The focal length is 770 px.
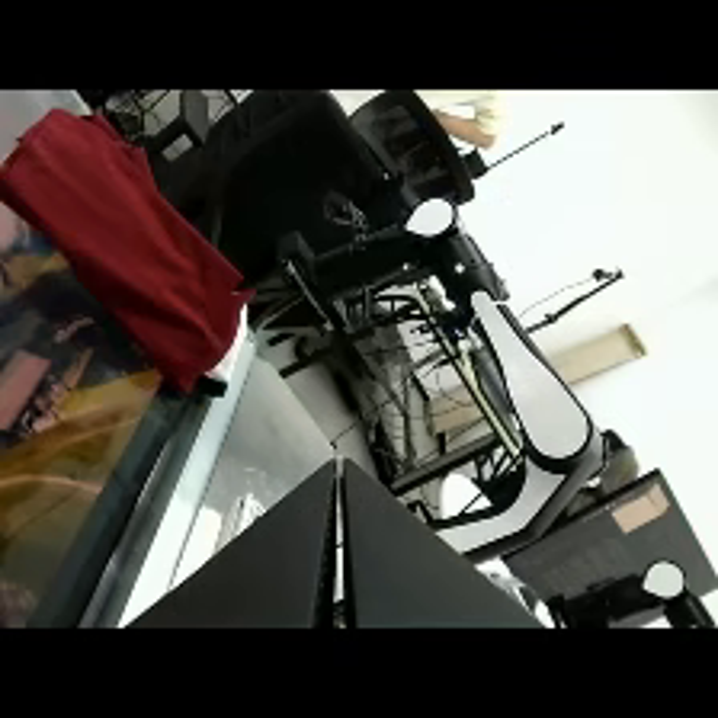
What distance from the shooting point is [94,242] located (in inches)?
34.92

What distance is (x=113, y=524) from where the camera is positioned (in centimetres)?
76.1

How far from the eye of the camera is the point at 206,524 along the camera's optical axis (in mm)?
896

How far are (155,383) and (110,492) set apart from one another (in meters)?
0.200

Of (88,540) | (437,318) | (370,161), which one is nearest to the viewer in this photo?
(88,540)

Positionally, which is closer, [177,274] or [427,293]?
[177,274]

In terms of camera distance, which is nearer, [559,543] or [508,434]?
[559,543]

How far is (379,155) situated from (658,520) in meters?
0.937

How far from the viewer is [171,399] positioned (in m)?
0.965

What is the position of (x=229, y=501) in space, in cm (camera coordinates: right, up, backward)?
(-13.3, -16.4, -96.6)

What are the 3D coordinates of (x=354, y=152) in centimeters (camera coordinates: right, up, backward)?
(3.9, 44.2, -155.2)

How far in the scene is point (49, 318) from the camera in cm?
81.7

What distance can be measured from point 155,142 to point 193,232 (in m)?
0.970

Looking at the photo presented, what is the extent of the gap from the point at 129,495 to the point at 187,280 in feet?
0.983

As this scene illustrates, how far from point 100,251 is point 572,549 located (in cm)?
114.9

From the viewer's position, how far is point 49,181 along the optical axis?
85.9 cm

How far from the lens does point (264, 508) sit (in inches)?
40.98

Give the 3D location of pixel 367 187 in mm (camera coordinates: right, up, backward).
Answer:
(66, 380, -1593)

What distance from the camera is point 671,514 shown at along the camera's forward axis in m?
1.549

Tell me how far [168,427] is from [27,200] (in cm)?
30.3

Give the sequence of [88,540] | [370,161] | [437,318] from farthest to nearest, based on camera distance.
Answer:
[437,318] → [370,161] → [88,540]

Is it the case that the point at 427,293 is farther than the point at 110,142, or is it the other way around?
the point at 427,293

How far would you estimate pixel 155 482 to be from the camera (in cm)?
85.7
